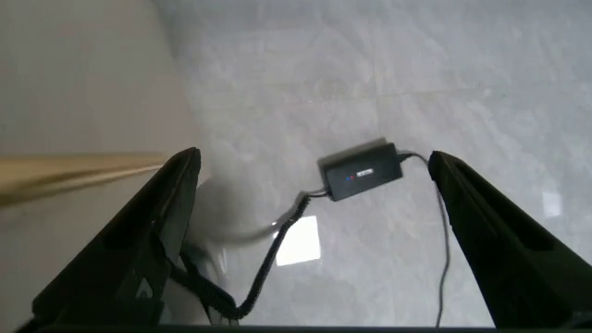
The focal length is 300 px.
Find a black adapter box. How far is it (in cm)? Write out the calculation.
Location: (364, 170)
Edge pixels: (325, 183), (397, 159)
Span in pixels = √((397 - 325)² + (183 - 159)²) = 76 px
Physical span ≈ 20.0 cm
Depth = focal length × physical span / span in pixels = 300 × 20.0 / 76 = 78.9 cm
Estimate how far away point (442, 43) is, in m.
0.87
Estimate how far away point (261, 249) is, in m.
0.82
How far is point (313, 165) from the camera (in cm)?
81.5
